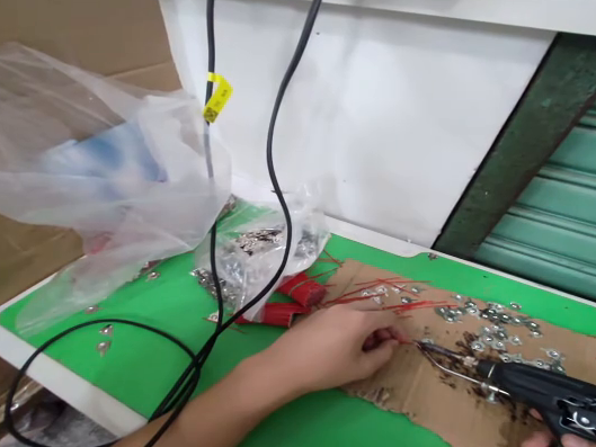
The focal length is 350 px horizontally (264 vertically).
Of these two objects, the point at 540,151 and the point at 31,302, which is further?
the point at 31,302

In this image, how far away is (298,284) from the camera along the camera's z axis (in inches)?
15.47

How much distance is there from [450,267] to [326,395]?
25.5 cm

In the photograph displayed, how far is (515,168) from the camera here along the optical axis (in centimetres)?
35.5

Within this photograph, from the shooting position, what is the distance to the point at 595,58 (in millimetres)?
256

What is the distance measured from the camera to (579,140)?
32.0 centimetres

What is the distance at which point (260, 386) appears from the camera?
0.271 metres

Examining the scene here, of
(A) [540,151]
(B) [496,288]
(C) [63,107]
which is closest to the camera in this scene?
(A) [540,151]

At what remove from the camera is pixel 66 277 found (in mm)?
441

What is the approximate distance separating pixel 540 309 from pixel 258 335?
33.7 centimetres

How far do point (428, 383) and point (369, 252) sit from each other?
0.698ft

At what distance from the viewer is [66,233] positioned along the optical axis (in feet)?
1.513

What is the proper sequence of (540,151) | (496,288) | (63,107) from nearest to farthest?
(540,151) < (63,107) < (496,288)

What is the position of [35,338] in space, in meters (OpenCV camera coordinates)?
(-0.279, 0.165, 0.393)

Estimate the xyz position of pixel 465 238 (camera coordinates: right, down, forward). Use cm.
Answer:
(23.0, 2.7, 46.2)

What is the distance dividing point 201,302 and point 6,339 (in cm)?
20.4

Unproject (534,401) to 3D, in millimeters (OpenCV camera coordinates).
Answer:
(189, 188, 257)

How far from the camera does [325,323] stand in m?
0.308

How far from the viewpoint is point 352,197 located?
510 mm

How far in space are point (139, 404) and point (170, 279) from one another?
6.88 inches

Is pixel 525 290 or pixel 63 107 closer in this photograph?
pixel 63 107

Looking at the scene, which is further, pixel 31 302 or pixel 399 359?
pixel 31 302

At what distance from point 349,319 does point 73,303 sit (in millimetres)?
324
